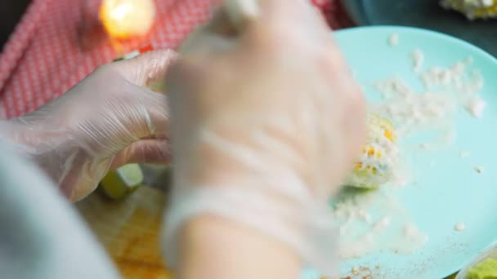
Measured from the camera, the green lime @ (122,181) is 66.5cm away.
